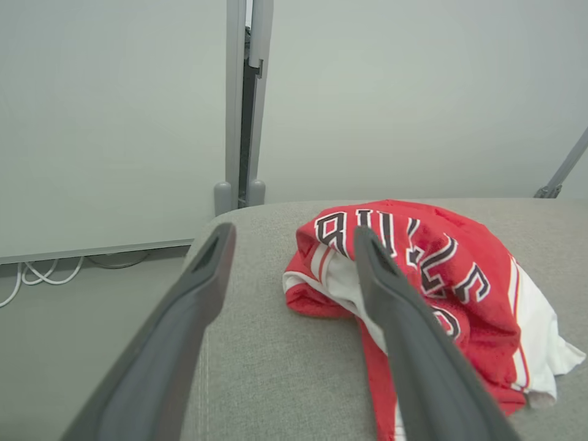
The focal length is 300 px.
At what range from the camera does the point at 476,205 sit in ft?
1.632

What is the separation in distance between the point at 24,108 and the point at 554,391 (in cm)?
76.9

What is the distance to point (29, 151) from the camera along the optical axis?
1.699 feet

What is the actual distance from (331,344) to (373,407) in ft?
0.186

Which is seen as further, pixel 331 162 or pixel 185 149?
pixel 331 162

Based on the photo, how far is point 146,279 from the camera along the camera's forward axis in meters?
0.733

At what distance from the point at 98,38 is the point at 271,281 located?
469 millimetres

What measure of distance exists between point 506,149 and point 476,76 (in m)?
0.315

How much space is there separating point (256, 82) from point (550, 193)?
1171mm

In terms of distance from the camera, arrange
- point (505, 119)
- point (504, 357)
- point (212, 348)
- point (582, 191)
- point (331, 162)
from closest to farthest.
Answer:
1. point (504, 357)
2. point (212, 348)
3. point (331, 162)
4. point (505, 119)
5. point (582, 191)

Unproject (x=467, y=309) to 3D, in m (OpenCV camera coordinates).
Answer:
(0.125, 0.065, 0.212)

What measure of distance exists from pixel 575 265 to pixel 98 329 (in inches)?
32.89

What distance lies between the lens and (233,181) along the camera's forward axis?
687 mm

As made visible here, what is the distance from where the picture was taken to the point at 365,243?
3.65 inches

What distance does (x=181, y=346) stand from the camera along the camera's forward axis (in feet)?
0.225

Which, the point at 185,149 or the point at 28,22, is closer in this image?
the point at 28,22

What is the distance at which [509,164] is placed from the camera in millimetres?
930

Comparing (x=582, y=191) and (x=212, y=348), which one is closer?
(x=212, y=348)

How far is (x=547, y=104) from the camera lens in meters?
0.811

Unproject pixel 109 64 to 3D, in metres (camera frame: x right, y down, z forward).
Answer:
(-0.303, -0.256, 0.477)

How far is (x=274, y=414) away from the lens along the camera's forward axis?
0.217 metres

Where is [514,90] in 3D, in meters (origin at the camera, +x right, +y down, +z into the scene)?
(0.573, -0.338, 0.748)

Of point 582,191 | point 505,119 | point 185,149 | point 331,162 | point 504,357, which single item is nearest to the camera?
point 504,357
